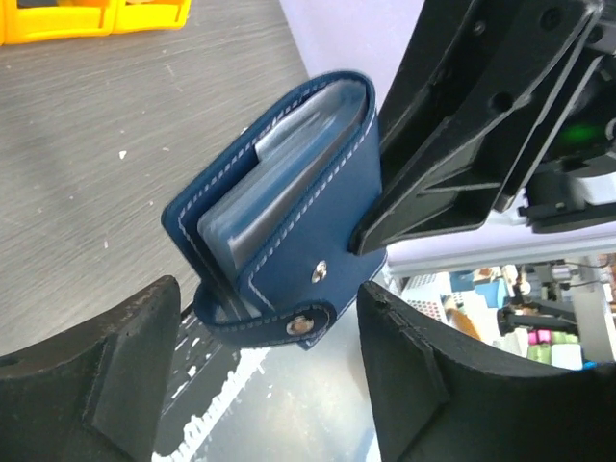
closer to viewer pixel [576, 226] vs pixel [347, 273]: Pixel [347, 273].
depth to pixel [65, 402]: 0.06 m.
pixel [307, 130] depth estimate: 0.13 m.
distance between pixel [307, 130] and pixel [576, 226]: 0.49 m.
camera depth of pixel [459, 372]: 0.07 m.
